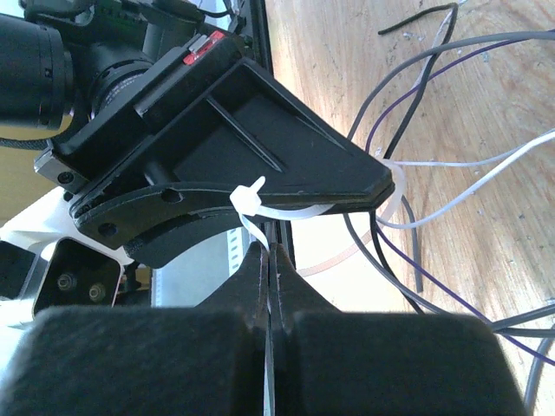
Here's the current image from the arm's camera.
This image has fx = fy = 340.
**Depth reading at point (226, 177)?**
Approximately 0.14 meters

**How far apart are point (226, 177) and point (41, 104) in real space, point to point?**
Approximately 0.12 meters

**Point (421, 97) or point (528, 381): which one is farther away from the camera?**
Point (421, 97)

